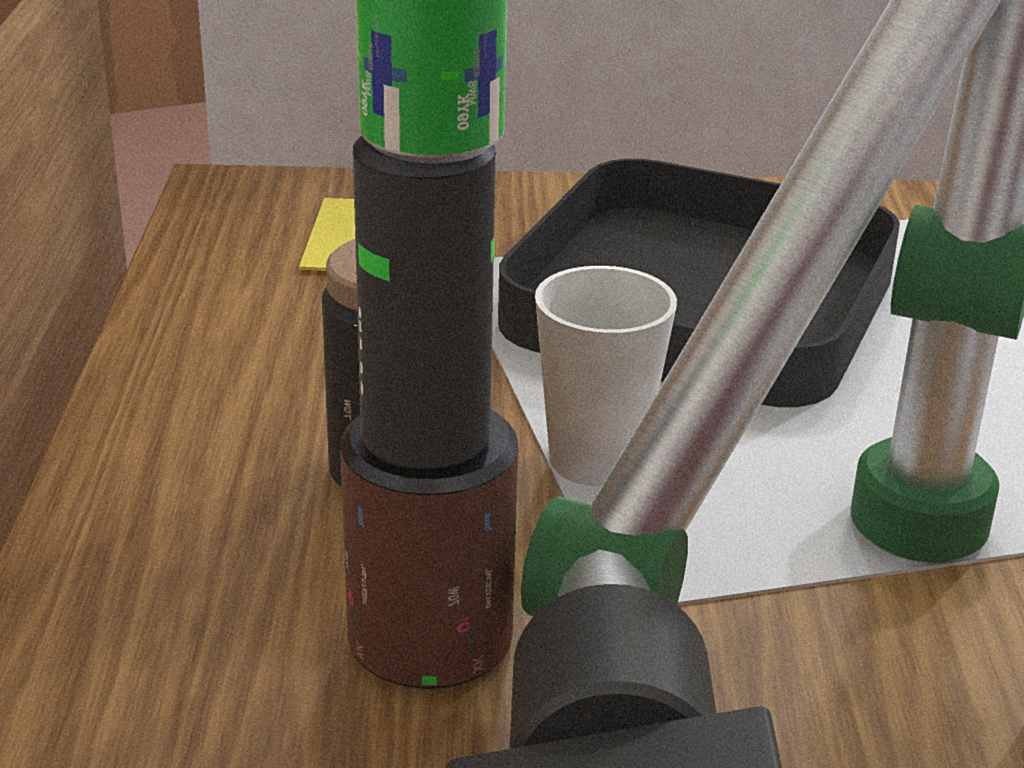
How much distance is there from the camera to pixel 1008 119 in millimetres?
700

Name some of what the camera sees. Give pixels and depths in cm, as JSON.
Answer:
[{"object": "can", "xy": [430, 562], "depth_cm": 66.2}]

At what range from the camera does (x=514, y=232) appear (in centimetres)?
109.3

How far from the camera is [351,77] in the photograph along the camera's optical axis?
1345 mm

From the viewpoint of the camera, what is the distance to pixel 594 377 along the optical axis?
0.792 m

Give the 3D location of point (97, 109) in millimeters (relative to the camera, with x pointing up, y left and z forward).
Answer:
(192, 290, 1134)

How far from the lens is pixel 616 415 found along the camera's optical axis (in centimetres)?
80.6

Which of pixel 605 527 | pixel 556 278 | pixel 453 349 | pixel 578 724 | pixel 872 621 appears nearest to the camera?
pixel 578 724

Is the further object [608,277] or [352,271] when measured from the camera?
[608,277]

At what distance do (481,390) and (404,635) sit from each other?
0.383 feet

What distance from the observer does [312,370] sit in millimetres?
931

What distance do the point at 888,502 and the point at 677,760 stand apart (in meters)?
0.289

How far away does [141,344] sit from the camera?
3.123 ft

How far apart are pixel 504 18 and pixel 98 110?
2.102 feet

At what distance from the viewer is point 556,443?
0.831 metres

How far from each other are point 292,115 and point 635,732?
3.011 feet

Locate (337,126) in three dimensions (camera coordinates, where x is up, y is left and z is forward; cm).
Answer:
(21.7, 14.7, 136.8)

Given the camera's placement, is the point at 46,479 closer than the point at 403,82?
No
